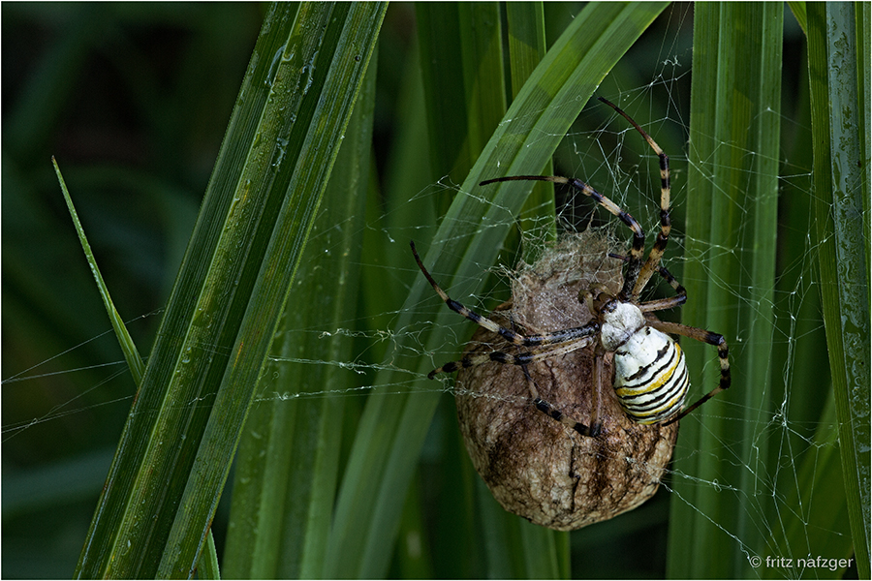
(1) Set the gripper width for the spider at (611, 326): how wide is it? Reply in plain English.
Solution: Somewhere near 0.031m.
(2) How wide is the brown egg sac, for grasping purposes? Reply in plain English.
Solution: It's about 0.022m across.
